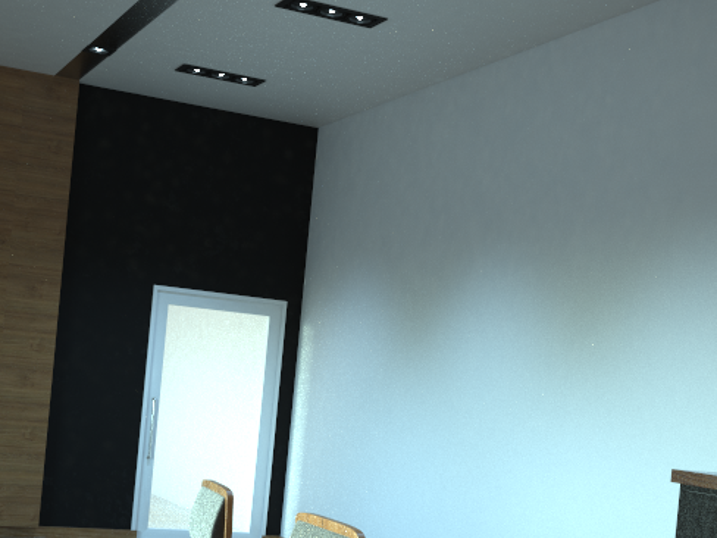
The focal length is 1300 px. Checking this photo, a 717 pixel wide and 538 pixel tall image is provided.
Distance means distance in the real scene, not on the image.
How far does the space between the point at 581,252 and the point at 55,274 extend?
474 cm

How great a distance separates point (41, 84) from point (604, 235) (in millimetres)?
5179

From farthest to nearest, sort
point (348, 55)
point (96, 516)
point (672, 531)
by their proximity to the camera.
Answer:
point (96, 516)
point (348, 55)
point (672, 531)

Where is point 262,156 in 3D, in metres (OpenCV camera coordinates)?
(-0.83, -0.96, 11.44)

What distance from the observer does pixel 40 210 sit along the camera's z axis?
10525mm

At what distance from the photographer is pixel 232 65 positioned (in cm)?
971

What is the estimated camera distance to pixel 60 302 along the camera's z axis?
10.7 m

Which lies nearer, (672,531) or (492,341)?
(672,531)

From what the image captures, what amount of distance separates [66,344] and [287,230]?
7.13 feet

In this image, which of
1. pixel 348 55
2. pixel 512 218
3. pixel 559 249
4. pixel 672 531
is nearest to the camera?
pixel 672 531

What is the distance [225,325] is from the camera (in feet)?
36.9

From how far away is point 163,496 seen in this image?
1094cm

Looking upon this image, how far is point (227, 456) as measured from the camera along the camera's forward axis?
1119 centimetres

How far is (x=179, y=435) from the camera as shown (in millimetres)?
11032

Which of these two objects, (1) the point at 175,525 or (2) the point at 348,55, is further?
(1) the point at 175,525

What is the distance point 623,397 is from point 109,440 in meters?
5.15

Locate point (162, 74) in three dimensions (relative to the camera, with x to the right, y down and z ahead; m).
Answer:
(-1.50, -1.48, 10.21)

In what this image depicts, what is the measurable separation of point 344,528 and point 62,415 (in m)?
8.03

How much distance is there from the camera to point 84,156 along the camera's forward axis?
10797mm

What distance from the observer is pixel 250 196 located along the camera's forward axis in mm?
11375

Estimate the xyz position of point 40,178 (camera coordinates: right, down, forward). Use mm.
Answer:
(-2533, -710, 10544)

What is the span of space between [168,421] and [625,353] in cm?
503

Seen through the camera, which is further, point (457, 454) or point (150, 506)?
point (150, 506)
